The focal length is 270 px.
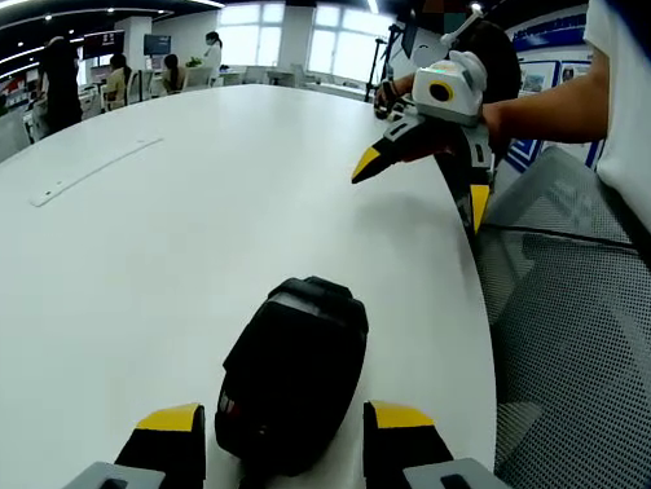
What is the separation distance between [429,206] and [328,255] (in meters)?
0.24

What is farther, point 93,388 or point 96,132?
point 96,132

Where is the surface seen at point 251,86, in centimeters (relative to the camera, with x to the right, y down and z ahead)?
(-43.0, -100.8, 147.8)

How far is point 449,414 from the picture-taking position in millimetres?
152

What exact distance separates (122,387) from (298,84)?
482.9 cm

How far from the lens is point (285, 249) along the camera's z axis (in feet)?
0.84

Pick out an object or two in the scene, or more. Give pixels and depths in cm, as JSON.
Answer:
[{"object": "tape measure", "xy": [293, 377], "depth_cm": 8.0}]

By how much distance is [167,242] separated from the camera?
0.755 ft

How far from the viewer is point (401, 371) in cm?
17.5

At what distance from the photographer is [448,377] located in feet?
0.58

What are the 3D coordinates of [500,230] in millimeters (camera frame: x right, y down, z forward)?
(251, -25, 337)

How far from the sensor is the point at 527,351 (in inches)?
7.90

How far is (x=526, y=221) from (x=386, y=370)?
0.28 meters

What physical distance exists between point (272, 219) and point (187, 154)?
0.810 ft

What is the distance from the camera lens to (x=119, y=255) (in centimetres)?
20.3

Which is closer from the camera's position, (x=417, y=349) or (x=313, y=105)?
(x=417, y=349)

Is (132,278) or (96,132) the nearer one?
(132,278)

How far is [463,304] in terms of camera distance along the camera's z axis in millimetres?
247
